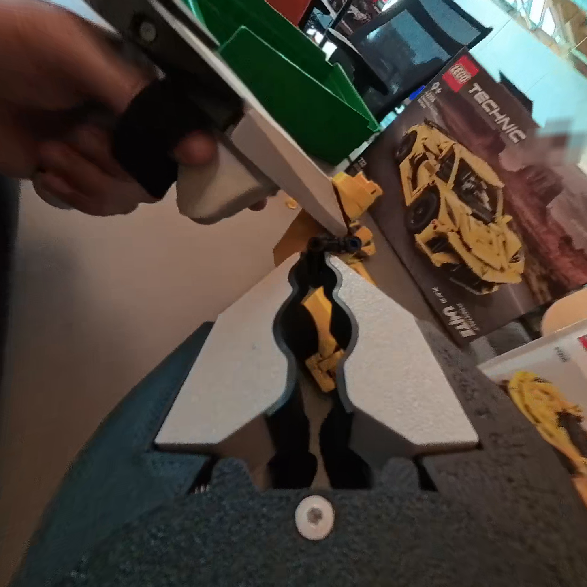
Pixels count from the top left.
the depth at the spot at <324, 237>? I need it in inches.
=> 6.1
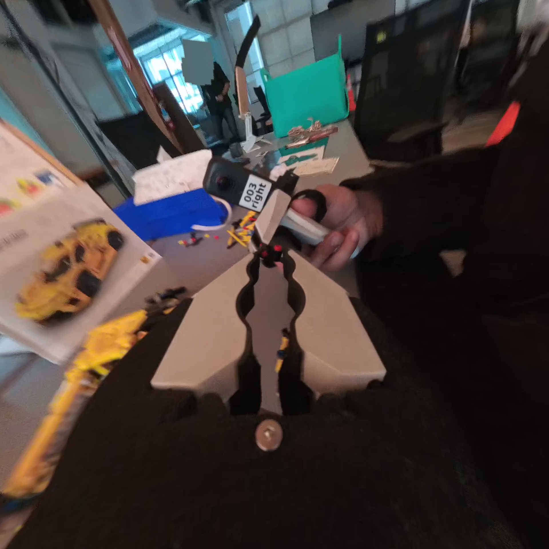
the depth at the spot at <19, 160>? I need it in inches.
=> 16.0
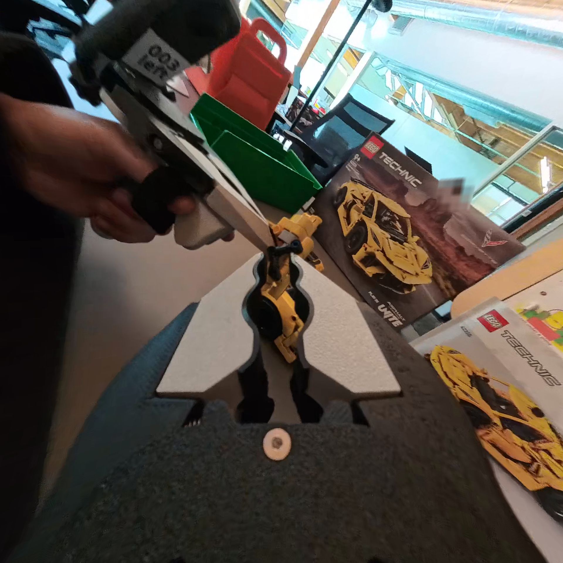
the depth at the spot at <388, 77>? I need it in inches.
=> 187.4
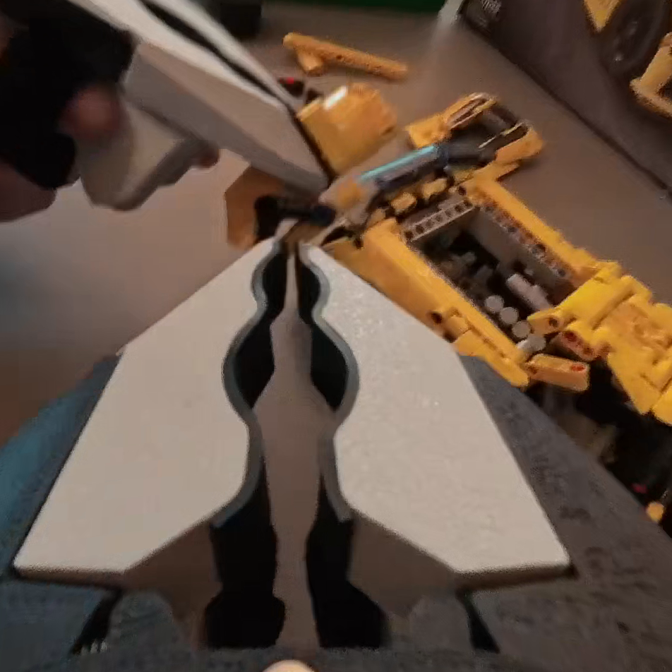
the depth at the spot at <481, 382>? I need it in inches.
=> 3.6
